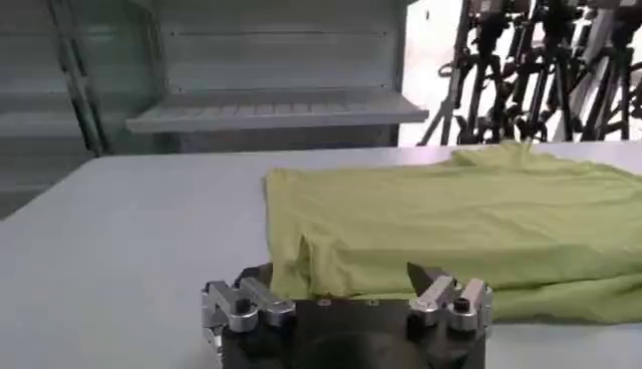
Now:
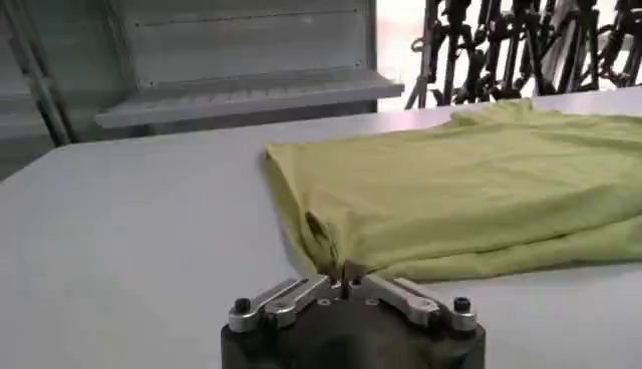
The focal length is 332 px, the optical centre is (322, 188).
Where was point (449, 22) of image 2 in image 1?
[479, 51]
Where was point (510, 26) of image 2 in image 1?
[539, 59]
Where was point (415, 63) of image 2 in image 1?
[442, 88]
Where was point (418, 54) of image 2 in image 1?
[445, 79]
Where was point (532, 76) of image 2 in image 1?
[559, 109]
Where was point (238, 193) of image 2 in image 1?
[261, 226]
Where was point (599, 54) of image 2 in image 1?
[631, 91]
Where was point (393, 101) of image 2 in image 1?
[415, 126]
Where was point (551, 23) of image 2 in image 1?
[582, 57]
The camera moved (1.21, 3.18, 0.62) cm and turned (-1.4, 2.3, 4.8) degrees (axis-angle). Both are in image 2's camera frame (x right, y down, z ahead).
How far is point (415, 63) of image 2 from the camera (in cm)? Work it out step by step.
In image 1: (442, 88)
Lens distortion: small
Without the rotation = (442, 88) rotated by (1.4, -2.3, -4.8) degrees = (419, 71)
Parallax in y = 71 - 63 = 8 px, too small to triangulate
Estimated depth ≈ 139.4 cm
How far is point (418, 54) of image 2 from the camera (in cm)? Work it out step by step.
In image 1: (445, 79)
Lens distortion: small
Without the rotation = (445, 79) rotated by (1.4, -2.3, -4.8) degrees = (421, 62)
Parallax in y = 62 - 54 = 8 px, too small to triangulate
Estimated depth ≈ 137.1 cm
